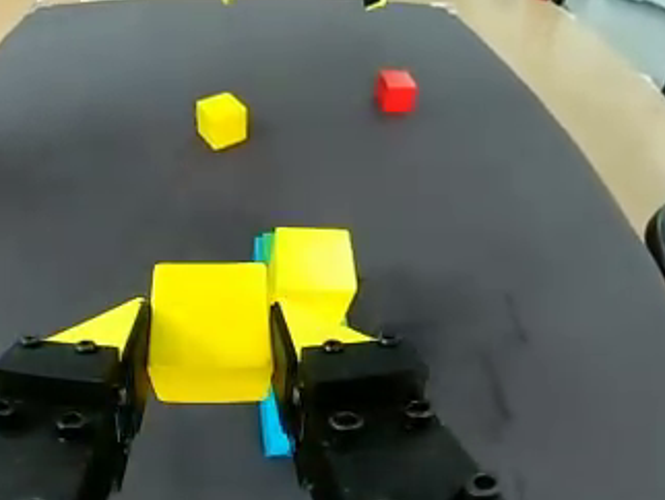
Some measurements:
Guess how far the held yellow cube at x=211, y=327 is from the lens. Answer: About 101 mm from the camera.
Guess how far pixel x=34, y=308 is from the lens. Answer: About 214 mm from the camera.
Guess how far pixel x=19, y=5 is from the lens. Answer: About 2127 mm from the camera.
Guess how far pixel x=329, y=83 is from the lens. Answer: About 419 mm from the camera.
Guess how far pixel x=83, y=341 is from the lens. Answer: About 77 mm from the camera.
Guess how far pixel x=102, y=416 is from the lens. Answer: About 66 mm from the camera.
